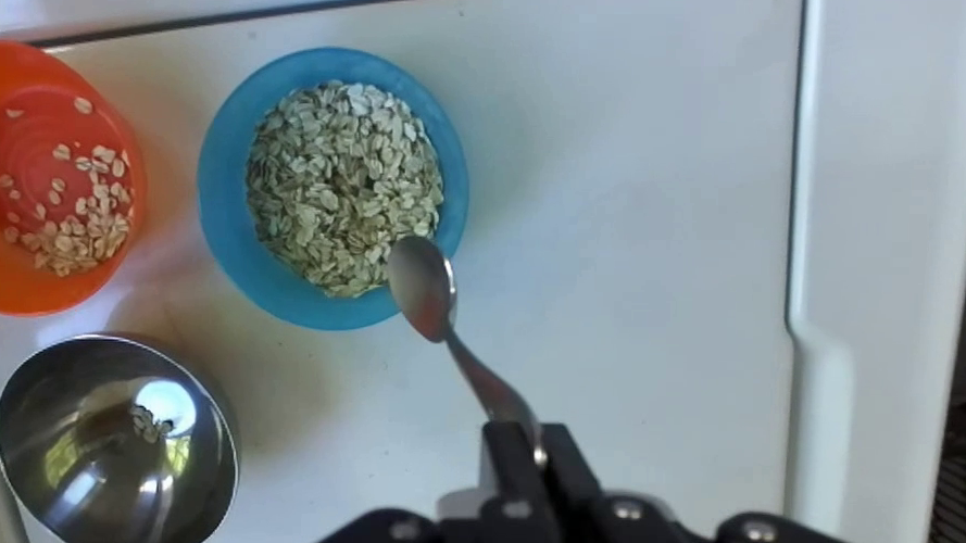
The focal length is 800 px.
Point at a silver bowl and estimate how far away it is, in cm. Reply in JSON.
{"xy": [112, 424], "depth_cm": 41.2}
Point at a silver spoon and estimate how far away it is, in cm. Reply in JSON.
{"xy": [421, 272], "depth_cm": 27.6}
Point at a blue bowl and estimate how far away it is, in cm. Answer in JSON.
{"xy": [266, 280], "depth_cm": 37.4}
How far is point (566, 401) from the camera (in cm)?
42.0
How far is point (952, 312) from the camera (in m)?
0.386
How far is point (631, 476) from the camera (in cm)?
43.2
